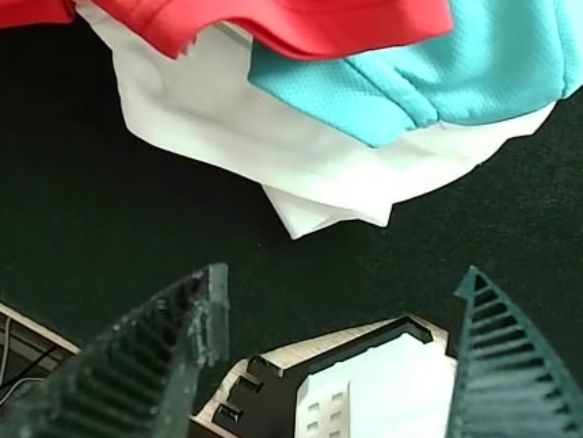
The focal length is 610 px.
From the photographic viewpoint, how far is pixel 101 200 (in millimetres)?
240

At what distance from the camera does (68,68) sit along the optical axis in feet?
0.745

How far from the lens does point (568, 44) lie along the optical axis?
161 mm

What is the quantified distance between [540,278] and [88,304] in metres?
0.180

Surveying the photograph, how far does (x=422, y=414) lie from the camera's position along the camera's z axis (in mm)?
201

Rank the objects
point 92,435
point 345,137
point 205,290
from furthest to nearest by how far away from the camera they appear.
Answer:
point 345,137
point 205,290
point 92,435

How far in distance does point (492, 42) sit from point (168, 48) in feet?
0.272

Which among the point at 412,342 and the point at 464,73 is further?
the point at 412,342

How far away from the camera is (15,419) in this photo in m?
0.085

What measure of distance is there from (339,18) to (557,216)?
5.41 inches

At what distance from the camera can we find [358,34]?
0.139 meters

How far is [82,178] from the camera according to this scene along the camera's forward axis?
238 millimetres

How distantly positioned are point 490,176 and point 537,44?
0.079m

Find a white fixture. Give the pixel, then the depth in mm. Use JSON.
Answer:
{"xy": [365, 427], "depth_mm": 208}

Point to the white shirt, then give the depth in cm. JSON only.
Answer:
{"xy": [265, 143], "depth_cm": 19.0}

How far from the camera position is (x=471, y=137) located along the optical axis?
191mm

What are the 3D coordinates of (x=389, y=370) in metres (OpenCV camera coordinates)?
(0.036, 0.056, 0.226)

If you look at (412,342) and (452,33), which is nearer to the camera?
(452,33)

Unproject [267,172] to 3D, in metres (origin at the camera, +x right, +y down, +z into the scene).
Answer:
(-0.008, -0.015, 0.198)
